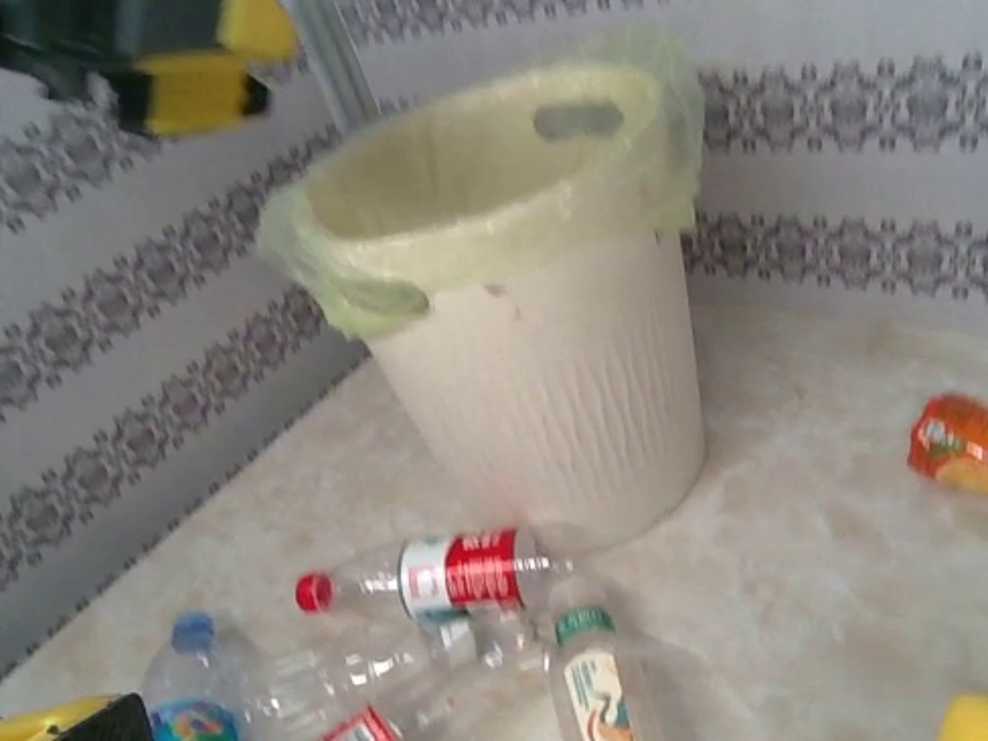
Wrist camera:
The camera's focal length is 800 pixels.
Seen from the wrist camera, is moving the bin at (486, 233) toward the red cap at (316, 586) a move to the right or to the left?
1) right 2) left
2
Does the bin at (486, 233) have a width larger than 10 centimetres?
1) No 2) Yes
2
If the robot picked up the bin at (486, 233) and carried it over to the red cap at (316, 586), would it move up or down in the image?
1) down 2) up
1
